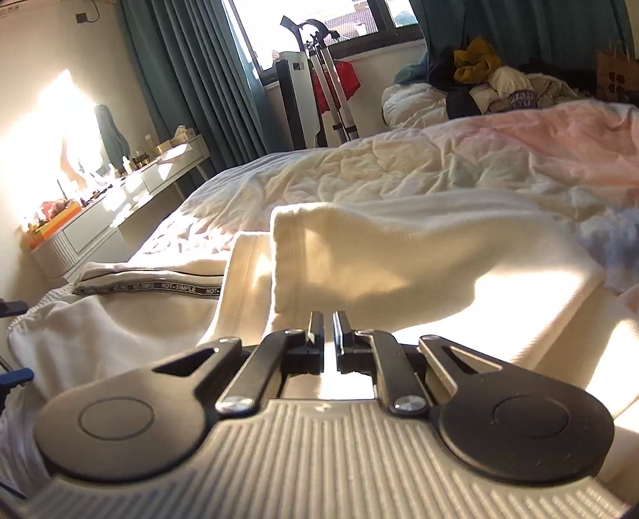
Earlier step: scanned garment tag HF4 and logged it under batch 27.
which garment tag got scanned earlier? tag HF4
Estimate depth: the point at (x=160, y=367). Around 6.3 cm.
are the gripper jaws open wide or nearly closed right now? nearly closed
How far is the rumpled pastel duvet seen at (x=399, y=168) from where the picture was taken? Around 45.4 cm.
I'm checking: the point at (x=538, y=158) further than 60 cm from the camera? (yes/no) No.
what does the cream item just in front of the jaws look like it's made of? It looks like soft, fairly thick fabric.
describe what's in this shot A two-jaw gripper is over cream-white fabric on a bed with a pastel duvet, in a sunlit bedroom with blue-green curtains and a white dressing table.
